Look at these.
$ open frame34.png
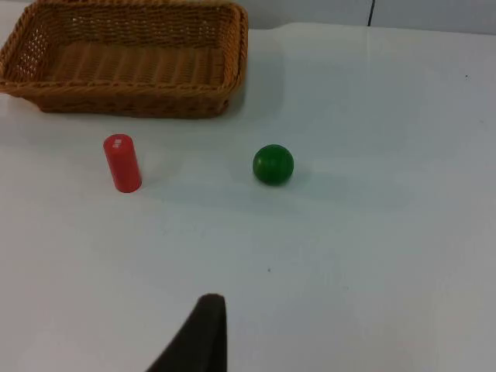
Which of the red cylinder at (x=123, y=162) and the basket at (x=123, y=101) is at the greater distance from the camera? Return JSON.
{"answer": "basket"}

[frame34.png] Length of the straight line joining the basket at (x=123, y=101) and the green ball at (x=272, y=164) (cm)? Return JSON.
{"answer_cm": 20.2}

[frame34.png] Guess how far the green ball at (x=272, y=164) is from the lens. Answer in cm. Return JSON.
{"answer_cm": 49.2}

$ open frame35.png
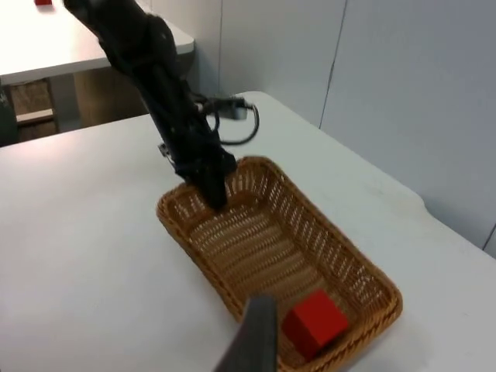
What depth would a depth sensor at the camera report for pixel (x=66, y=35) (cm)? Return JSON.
{"answer_cm": 125.7}

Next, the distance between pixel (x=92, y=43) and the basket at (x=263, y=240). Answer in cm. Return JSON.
{"answer_cm": 82.7}

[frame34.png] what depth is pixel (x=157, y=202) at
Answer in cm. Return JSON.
{"answer_cm": 50.2}

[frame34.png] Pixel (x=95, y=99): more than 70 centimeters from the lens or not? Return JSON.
{"answer": false}

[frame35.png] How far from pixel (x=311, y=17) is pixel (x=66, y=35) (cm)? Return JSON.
{"answer_cm": 68.6}

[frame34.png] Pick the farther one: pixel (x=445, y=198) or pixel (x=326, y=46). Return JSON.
{"answer": "pixel (x=326, y=46)"}

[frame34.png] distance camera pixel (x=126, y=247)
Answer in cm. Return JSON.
{"answer_cm": 46.4}

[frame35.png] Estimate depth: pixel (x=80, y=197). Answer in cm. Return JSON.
{"answer_cm": 74.9}

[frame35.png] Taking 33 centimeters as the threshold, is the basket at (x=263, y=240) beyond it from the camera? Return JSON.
{"answer": true}

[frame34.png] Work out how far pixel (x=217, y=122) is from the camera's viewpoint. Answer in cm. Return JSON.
{"answer_cm": 58.4}

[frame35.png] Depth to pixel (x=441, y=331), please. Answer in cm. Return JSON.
{"answer_cm": 61.6}

